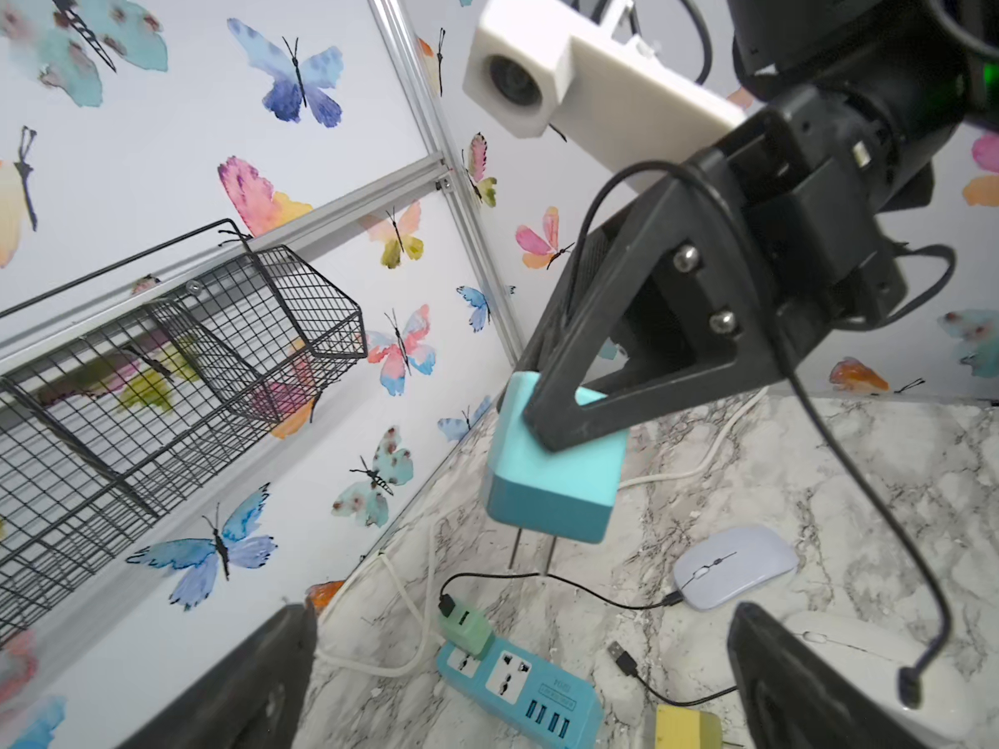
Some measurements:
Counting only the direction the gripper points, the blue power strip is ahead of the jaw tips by 5.8 inches.
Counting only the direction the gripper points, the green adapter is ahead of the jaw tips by 7.3 inches.
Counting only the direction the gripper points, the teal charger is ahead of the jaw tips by 0.9 inches.
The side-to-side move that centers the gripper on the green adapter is 1.7 inches left.
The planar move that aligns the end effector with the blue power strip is 0.4 inches right and 11.8 inches down.
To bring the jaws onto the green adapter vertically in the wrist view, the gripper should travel 10.7 inches down.
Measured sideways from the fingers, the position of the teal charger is 0.3 inches right.
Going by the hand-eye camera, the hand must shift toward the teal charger up.
